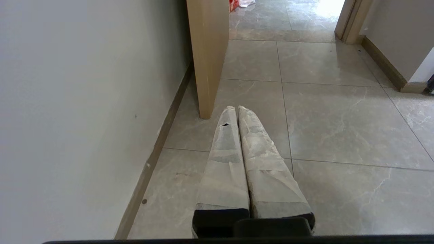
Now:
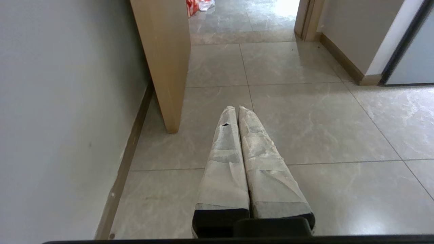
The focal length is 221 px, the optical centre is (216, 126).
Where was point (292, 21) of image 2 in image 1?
[333, 22]
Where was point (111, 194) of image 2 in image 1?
[147, 164]
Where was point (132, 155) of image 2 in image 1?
[167, 134]
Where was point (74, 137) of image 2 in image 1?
[125, 106]
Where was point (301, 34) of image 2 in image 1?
[341, 36]
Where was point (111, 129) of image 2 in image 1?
[152, 106]
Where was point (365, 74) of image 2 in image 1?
[408, 81]
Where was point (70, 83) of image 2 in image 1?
[127, 59]
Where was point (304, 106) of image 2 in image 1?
[338, 107]
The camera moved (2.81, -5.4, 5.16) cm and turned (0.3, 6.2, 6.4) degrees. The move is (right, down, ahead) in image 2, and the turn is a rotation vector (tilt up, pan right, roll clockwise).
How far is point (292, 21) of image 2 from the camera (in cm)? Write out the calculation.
Match in image 1: (333, 22)
Lens distortion: small
With the camera's turn undone = (333, 22) rotated by (-0.3, -6.2, -6.4) degrees = (292, 18)
Shift in y = 18 - 21 = -3 px, too small to triangulate
Depth by eye ~ 212.7 cm
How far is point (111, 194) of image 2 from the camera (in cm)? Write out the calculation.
Match in image 1: (147, 164)
Lens distortion: small
With the camera's turn undone = (147, 164) rotated by (-0.3, -6.2, -6.4) degrees = (125, 176)
Shift in y = 176 - 194 = -18 px
Pixels from centre = 176 - 126 = 50 px
Depth = (focal length * move down - pixels from centre * move ahead) / shift = (221 * (-5.4) - 50 * 5.16) / (-18) = (-1193.4 - 258) / (-18) = -1451.4 / (-18) = 80.6 cm
